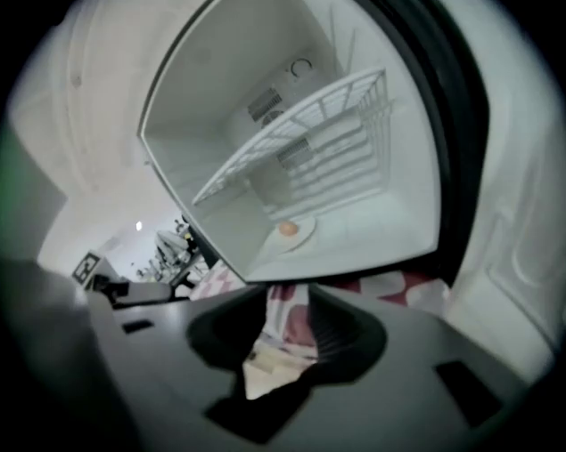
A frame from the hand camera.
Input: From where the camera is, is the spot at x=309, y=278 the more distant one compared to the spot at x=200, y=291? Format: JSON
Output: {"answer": false}
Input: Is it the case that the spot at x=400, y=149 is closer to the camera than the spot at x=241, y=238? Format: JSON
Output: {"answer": true}
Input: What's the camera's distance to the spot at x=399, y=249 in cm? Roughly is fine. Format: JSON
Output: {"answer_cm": 15}
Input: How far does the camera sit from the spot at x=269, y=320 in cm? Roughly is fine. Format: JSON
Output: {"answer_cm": 23}
